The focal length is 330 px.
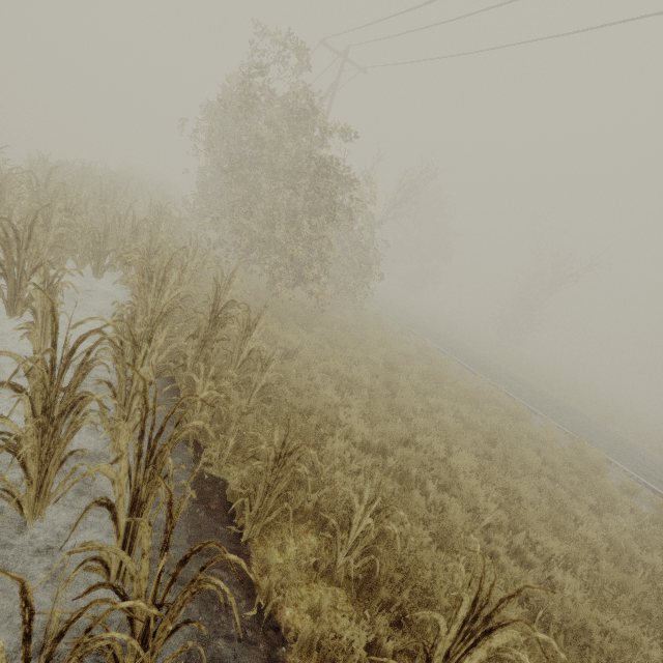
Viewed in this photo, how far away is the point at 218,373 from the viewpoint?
4223 millimetres

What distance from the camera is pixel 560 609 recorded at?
381 cm

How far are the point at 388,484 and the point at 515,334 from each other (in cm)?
3358

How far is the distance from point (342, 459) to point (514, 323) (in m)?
33.4

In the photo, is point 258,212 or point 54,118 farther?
point 54,118

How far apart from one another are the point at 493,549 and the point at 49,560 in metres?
5.06

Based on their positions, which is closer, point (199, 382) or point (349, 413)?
point (199, 382)

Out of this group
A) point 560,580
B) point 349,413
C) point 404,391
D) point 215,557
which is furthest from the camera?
point 404,391

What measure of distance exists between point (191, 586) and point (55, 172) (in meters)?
14.3

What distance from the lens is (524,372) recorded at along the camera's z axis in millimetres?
23609

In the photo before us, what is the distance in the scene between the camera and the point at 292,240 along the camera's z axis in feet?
34.4

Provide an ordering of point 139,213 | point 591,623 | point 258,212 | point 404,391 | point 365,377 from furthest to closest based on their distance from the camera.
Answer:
point 139,213
point 258,212
point 404,391
point 365,377
point 591,623

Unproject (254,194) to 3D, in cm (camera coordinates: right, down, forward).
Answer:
(-268, -477, 1152)

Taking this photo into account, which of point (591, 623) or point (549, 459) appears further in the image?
point (549, 459)

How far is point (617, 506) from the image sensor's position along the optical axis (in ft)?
23.8

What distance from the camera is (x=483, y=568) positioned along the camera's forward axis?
2.23m

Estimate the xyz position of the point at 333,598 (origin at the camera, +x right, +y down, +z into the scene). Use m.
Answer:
(0.02, 2.58, 3.20)

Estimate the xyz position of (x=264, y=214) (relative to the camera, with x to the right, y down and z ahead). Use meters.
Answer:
(-2.14, -3.73, 10.60)

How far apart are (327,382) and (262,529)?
158 inches

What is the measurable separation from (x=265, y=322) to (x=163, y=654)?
24.3 feet

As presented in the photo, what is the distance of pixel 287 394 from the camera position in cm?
553

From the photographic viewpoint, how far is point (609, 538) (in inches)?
235
